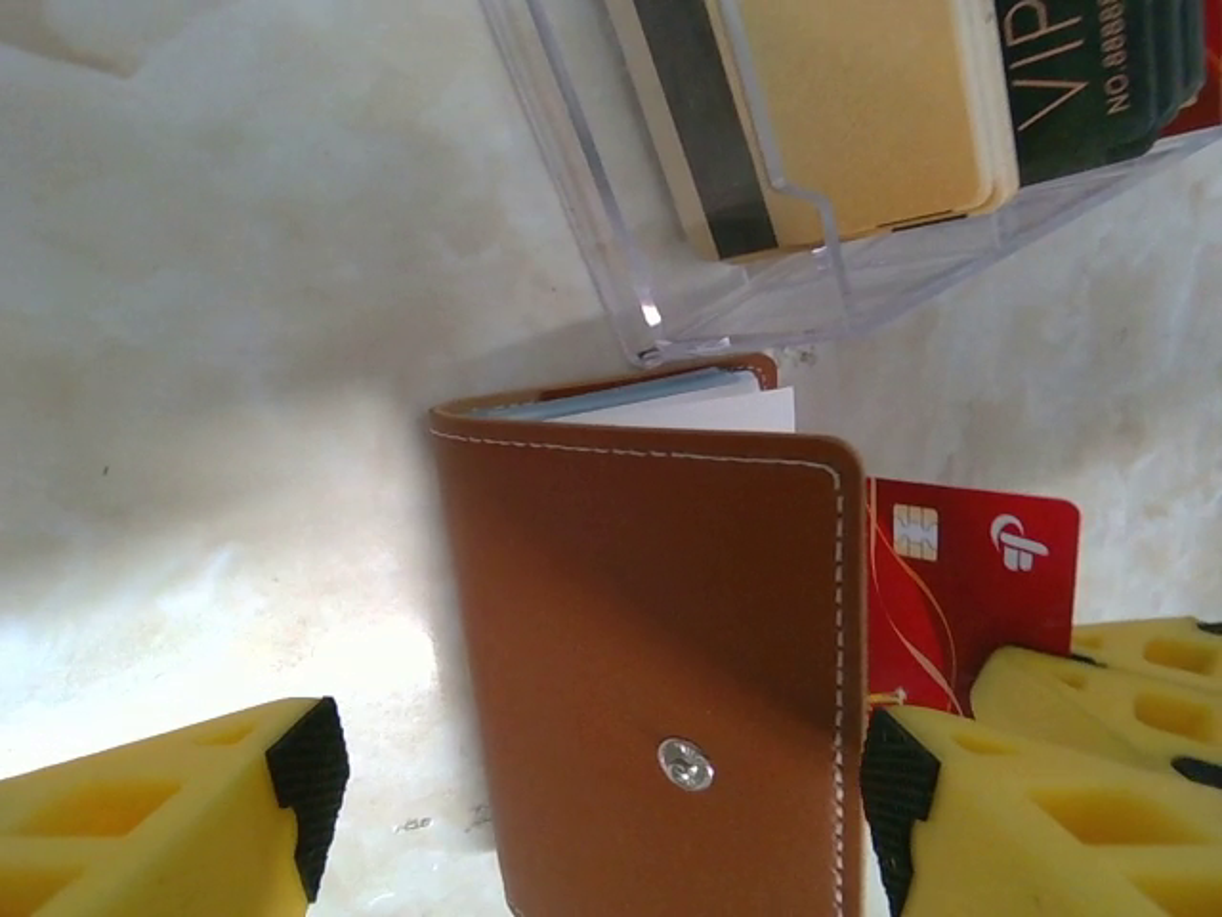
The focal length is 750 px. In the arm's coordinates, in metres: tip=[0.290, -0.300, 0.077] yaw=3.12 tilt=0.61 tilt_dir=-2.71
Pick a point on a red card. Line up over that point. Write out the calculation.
Red card: at (967, 574)
Where the gripper would land: (465, 613)
Gap right in the picture: about 0.087 m
Gap up in the picture: about 0.003 m
Picture right, in the arm's axes = (cos(yaw), sin(yaw)) = (cos(3.12), sin(3.12)) = (-1.000, 0.022)
Picture up, in the arm's axes = (-sin(yaw), cos(yaw)) = (-0.022, -1.000)
Move = gap right * picture right + gap up * picture up = 0.087 * (-1.000, 0.022) + 0.003 * (-0.022, -1.000) = (-0.087, -0.001) m
New position = tip + move = (0.290, -0.300) + (-0.087, -0.001) = (0.203, -0.301) m
Length of the move = sqrt((-0.087)^2 + (-0.001)^2) = 0.087 m
Lined up before the move (within 0.02 m)? 0.087 >= 0.02, so no
